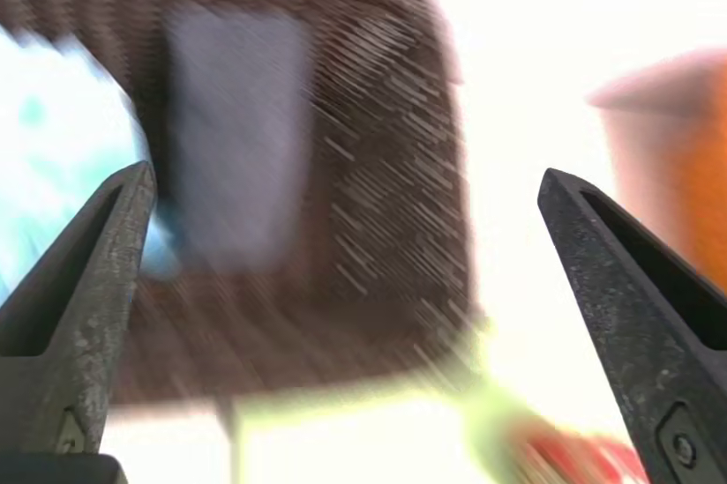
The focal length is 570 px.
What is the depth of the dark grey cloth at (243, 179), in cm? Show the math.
True size ≈ 13.6 cm
Edges: (238, 12), (247, 270)
Size in the image = √((247 − 238)² + (270 − 12)²) = 258 px
Distance from the camera = focal length × true size / size in the image = 570 × 13.6 / 258 = 30.0 cm
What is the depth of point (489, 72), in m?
0.424
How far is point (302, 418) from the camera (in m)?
0.321
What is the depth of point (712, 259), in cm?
37.2
